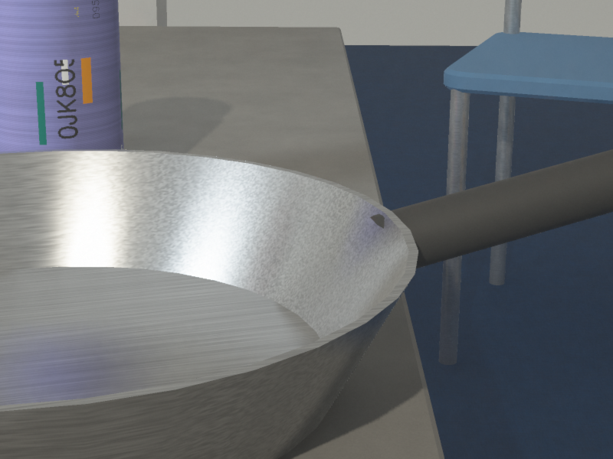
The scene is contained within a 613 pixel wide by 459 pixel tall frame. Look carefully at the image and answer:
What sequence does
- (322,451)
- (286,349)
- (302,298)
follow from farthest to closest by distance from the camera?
(302,298) → (286,349) → (322,451)

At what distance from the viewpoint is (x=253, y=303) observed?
45.2 centimetres

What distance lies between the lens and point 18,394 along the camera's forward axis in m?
0.38

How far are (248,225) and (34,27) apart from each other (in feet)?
0.45

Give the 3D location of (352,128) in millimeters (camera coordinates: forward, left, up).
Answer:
(745, -28, 61)

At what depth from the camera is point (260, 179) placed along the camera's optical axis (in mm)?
477

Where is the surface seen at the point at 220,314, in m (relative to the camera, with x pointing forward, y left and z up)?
(0.441, 0.031, -0.030)

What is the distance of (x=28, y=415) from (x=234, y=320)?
0.16 meters

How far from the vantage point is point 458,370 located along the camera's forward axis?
1.90 m

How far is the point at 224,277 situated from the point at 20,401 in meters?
0.12

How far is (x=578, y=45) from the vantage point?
6.603ft

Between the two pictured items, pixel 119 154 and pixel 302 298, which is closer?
pixel 302 298

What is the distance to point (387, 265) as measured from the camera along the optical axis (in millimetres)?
397

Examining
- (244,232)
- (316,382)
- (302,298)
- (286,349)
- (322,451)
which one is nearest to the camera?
(316,382)

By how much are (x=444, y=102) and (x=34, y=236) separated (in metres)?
3.36

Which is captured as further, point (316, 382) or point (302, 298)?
point (302, 298)

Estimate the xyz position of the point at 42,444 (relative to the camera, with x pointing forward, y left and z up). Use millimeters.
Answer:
(287, 61, -50)

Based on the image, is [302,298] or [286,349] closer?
[286,349]

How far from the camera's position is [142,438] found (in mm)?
296

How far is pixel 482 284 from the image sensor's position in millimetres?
2265

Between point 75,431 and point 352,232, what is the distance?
17.0 cm

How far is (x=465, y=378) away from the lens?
1877 mm

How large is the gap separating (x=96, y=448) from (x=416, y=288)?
1967mm
